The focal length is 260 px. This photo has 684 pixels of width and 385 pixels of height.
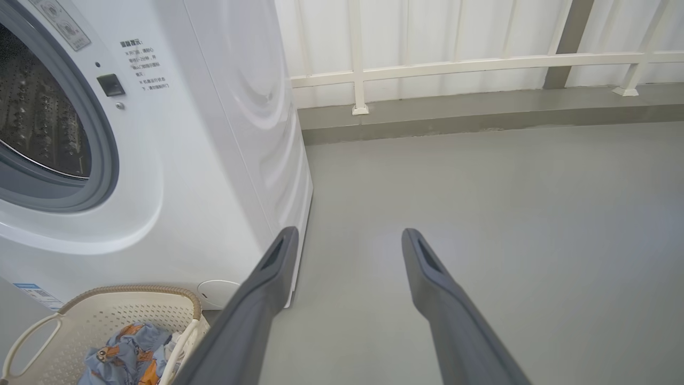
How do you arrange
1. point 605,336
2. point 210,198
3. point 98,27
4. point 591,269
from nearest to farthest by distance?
1. point 98,27
2. point 210,198
3. point 605,336
4. point 591,269

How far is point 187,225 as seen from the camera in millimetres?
379

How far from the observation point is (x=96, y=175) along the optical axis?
0.345m

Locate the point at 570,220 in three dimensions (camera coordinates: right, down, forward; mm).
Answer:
(564, 75, 633)

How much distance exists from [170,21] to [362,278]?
52.9cm

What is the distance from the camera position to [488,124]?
101.8 cm

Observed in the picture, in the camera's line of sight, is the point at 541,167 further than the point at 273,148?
Yes

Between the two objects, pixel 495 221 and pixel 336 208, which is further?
pixel 336 208

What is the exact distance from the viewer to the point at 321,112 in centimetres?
117.0

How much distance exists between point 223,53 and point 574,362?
0.683 meters

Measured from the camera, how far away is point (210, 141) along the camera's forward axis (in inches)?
11.75

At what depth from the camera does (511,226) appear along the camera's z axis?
643 mm

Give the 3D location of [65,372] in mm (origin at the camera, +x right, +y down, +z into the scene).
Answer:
(-470, 313, 417)

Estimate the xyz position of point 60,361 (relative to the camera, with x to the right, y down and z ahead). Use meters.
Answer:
(-0.474, 0.291, 0.414)

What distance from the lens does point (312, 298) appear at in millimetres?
554

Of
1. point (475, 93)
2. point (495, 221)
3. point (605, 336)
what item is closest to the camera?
point (605, 336)

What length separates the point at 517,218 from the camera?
2.168 feet

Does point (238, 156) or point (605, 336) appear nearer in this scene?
point (238, 156)

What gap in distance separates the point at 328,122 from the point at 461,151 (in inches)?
20.36

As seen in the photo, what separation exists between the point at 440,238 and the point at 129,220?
24.30 inches

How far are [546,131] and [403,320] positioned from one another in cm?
93.3

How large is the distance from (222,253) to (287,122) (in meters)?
0.312

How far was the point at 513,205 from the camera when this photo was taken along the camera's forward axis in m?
0.696
